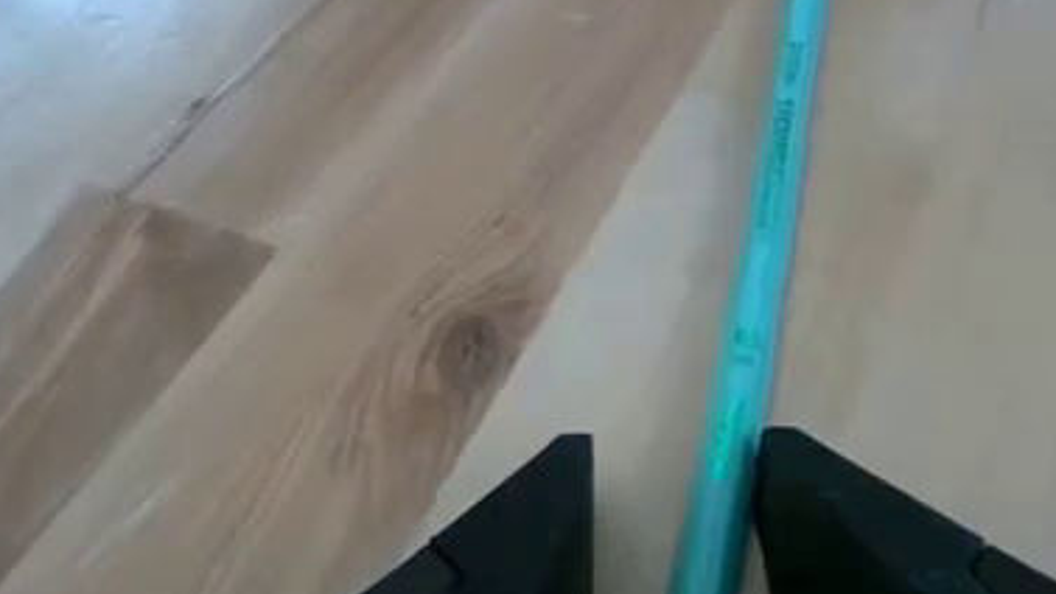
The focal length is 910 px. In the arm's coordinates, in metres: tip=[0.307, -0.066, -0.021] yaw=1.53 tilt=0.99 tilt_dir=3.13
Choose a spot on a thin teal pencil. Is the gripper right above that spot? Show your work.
Thin teal pencil: at (757, 340)
Going straight down, the gripper lands at: (683, 478)
Offset right in the image ≈ 0.009 m
Offset up in the image ≈ 0.015 m
Image right, in the arm's axes = (cos(yaw), sin(yaw)) = (cos(1.53), sin(1.53)) = (0.041, 0.999)
Image up, in the arm's axes = (-sin(yaw), cos(yaw)) = (-0.999, 0.041)
Move = offset right × image right + offset up × image up = 0.009 × (0.041, 0.999) + 0.015 × (-0.999, 0.041) = (-0.015, 0.010) m
New position = tip + move = (0.307, -0.066) + (-0.015, 0.010) = (0.292, -0.056) m
Length of the move = √((-0.015)² + 0.010²) = 0.018 m
Lined up (within 0.02 m)? 0.018 < 0.02, so yes
